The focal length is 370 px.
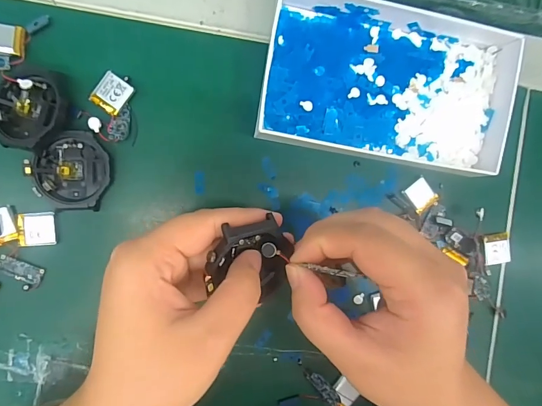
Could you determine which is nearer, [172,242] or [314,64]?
[172,242]

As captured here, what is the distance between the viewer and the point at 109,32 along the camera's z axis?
0.814 feet

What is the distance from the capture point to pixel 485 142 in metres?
0.283

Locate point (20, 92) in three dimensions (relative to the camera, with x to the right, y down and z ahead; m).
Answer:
(-0.161, -0.070, 0.233)

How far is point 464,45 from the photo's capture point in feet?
0.938

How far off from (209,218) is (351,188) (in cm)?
13.7

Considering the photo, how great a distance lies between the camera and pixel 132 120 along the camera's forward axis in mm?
251

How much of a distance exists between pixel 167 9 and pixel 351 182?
176 millimetres

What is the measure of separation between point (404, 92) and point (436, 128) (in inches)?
1.38

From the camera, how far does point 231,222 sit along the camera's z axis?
0.585 feet

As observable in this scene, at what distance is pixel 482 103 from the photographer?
0.934 ft

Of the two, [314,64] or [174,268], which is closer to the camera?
[174,268]

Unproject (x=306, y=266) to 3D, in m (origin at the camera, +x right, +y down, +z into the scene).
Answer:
(0.017, 0.031, 0.176)

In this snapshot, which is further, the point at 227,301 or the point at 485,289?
the point at 485,289

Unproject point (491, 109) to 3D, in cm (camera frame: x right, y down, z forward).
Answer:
(16.2, -6.7, 28.2)

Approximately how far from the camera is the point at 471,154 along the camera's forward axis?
285 mm

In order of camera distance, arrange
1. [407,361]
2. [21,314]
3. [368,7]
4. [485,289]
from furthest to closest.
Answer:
[485,289] > [368,7] > [21,314] > [407,361]

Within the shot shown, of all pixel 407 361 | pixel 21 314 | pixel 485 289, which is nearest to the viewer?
pixel 407 361

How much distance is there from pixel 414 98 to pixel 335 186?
0.085 metres

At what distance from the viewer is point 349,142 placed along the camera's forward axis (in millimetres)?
274

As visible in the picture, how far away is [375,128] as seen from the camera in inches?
10.88

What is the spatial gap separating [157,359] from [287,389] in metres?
0.147
